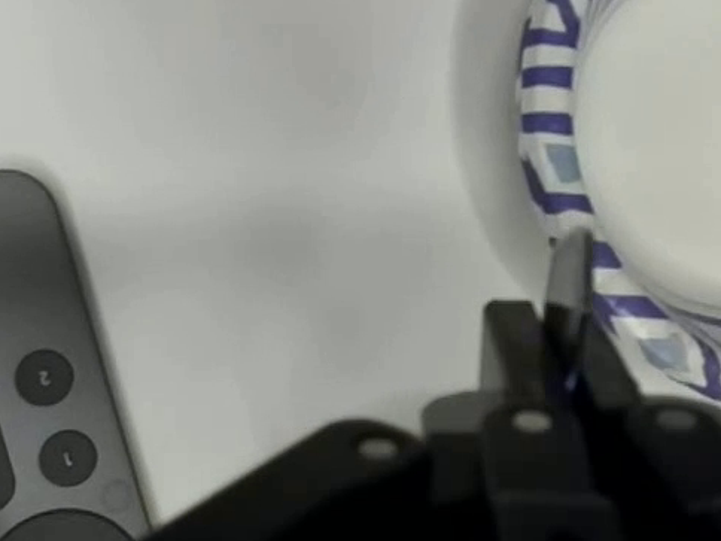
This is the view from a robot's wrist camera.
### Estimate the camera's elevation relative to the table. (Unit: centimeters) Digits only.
27.1

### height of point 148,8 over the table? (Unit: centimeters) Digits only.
0.0

